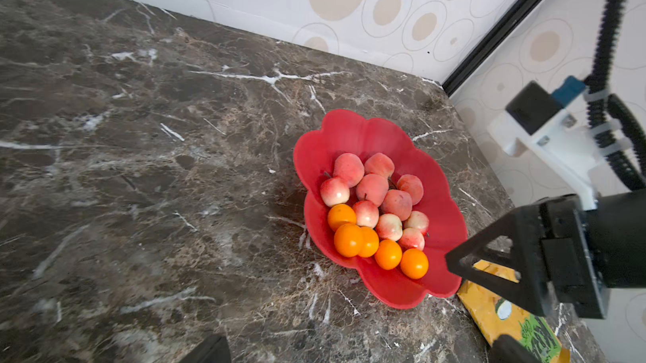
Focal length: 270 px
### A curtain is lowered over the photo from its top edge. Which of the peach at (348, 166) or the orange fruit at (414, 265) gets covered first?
the peach

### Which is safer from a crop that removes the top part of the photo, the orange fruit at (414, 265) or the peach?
the orange fruit

